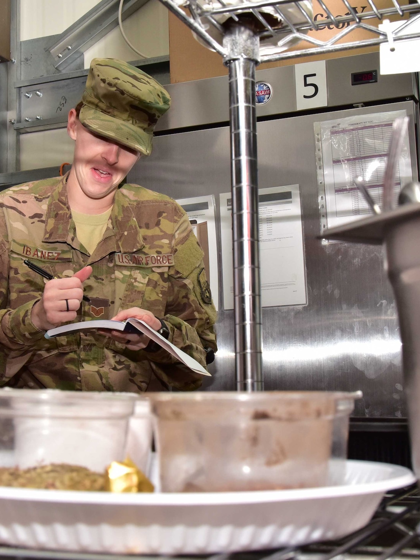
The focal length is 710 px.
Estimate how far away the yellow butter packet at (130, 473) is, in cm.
44.4
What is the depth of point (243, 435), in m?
0.439
